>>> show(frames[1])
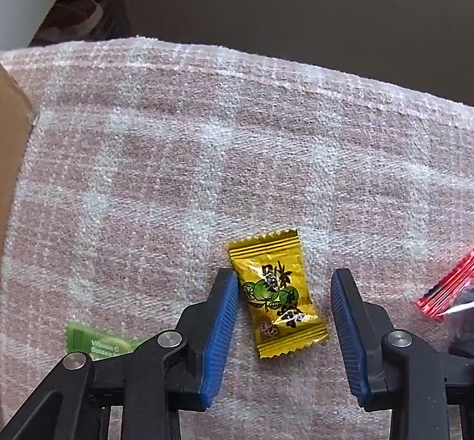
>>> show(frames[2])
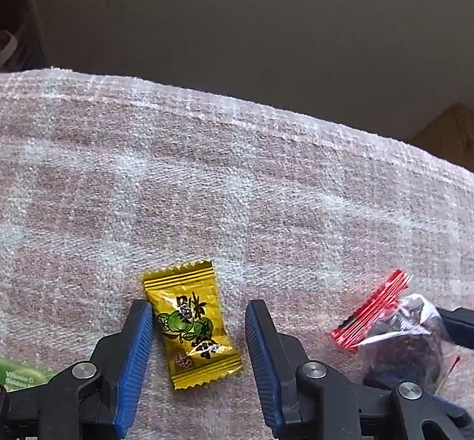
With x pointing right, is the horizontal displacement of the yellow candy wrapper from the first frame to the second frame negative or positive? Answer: Negative
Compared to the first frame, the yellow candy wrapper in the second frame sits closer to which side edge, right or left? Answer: Left
